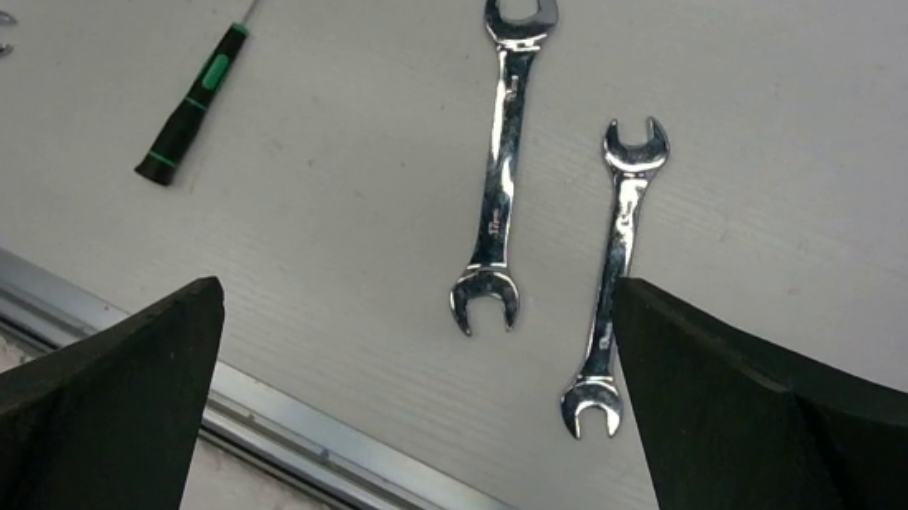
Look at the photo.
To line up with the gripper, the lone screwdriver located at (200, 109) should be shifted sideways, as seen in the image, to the right.
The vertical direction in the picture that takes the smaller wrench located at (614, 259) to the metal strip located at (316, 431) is down.
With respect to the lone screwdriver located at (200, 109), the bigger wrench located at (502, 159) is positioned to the right in the frame.
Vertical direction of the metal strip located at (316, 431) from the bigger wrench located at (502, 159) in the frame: down
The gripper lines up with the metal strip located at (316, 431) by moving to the left.
